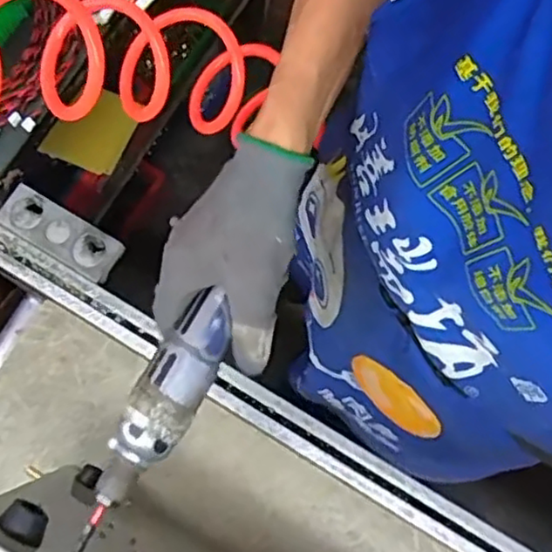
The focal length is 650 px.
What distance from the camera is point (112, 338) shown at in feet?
2.416

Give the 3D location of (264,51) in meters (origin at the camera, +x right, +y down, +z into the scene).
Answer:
(-0.009, -0.164, 0.461)

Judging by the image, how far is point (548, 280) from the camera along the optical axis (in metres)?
0.299

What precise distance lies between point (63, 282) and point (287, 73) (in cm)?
44.7

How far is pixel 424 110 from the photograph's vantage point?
0.330 metres

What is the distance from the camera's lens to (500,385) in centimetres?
40.2

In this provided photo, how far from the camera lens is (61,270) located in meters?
0.741

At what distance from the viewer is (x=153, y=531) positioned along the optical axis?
68.4 centimetres

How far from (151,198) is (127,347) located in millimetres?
722

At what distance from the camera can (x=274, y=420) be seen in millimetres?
737

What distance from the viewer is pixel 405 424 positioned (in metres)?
0.570

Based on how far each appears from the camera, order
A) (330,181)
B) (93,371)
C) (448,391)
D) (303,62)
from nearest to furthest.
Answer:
(303,62), (448,391), (330,181), (93,371)

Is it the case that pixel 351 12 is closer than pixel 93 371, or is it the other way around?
pixel 351 12

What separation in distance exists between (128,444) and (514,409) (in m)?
0.228

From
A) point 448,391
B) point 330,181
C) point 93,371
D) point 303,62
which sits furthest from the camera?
point 93,371

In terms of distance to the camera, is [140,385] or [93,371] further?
[93,371]

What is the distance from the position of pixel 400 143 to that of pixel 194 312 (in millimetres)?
167

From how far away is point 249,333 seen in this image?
1.335 ft

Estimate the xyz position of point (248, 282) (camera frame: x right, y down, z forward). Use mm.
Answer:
(-18, 3, 402)

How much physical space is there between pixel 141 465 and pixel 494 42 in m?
0.305

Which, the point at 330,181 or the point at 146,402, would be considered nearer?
the point at 146,402

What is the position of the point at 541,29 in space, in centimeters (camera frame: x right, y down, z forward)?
(9.9, -9.4, 25.0)
